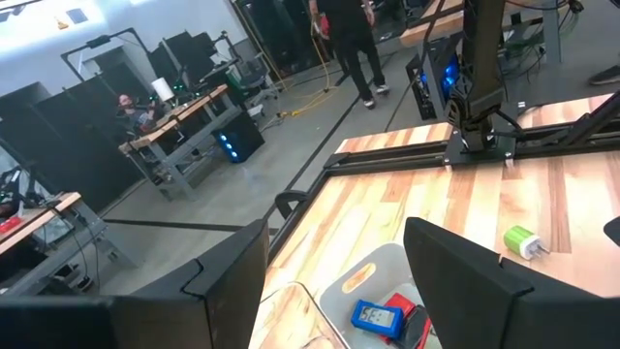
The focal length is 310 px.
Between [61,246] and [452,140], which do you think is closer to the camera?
[452,140]

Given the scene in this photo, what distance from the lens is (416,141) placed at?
81.6 centimetres

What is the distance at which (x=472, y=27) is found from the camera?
1.440 ft

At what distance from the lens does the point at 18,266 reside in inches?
103.26

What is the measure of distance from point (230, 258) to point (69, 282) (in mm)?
3627

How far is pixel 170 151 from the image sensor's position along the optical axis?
3.776m

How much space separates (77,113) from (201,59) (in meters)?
1.784

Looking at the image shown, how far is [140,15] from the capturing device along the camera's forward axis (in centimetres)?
452.7

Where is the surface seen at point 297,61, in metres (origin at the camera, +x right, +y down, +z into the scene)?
(-0.261, -2.079, 5.608)

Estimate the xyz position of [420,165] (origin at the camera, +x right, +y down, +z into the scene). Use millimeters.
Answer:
(249, -29, 718)

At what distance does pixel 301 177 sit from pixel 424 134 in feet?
7.361

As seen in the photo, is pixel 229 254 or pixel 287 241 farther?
pixel 287 241

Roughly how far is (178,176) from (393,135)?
3.272 m

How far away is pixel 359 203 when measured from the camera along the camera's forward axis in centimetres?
71.0

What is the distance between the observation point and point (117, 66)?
14.331 ft

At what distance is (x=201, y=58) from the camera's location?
15.362ft

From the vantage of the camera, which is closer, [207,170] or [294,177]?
[294,177]

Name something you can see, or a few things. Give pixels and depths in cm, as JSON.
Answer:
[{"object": "green-and-white plug", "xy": [524, 241], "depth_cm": 42.0}]
